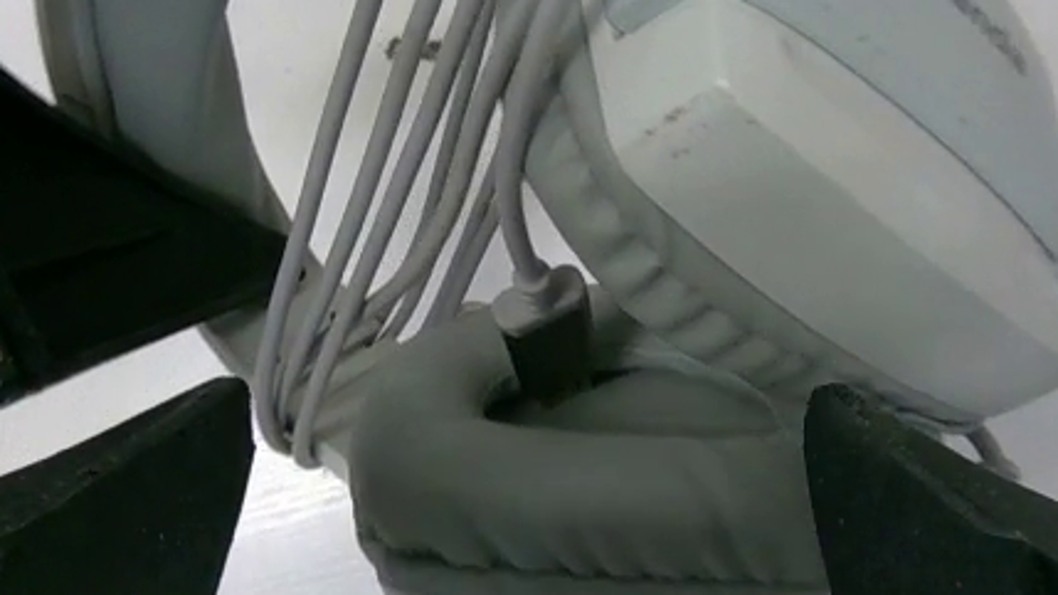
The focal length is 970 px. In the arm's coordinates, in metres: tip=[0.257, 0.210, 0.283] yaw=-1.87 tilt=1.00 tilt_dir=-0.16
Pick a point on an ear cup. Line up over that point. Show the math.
Ear cup: pixel (664, 477)
Where the gripper would land: (569, 407)
Gap right in the picture ≈ 0.021 m
Gap up in the picture ≈ -0.010 m
Picture right, in the arm's axes = (cos(yaw), sin(yaw)) = (cos(-1.87), sin(-1.87)) = (-0.295, -0.956)
Picture up, in the arm's axes = (-sin(yaw), cos(yaw)) = (0.956, -0.295)
Move = gap right * picture right + gap up * picture up = 0.021 * (-0.295, -0.956) + (-0.010) * (0.956, -0.295) = (-0.016, -0.017) m
New position = tip + move = (0.257, 0.210) + (-0.016, -0.017) = (0.241, 0.193) m
Distance to move = sqrt((-0.016)^2 + (-0.017)^2) = 0.023 m
Lined up before the move (within 0.02 m)? 0.023 >= 0.02, so no
